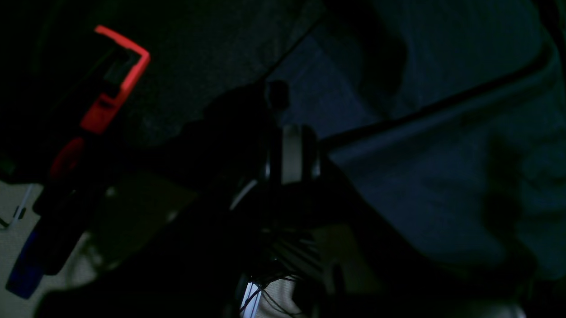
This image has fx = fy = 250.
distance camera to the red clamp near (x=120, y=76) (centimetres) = 14.0
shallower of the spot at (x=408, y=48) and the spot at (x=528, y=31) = spot at (x=408, y=48)
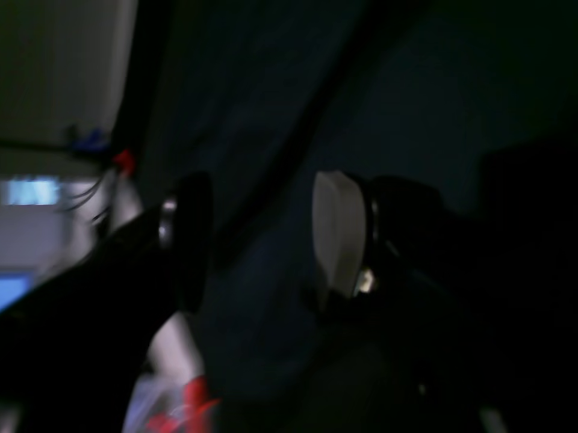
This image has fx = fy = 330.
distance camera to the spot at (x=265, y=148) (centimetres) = 23.2
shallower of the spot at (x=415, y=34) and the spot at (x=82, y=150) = spot at (x=415, y=34)
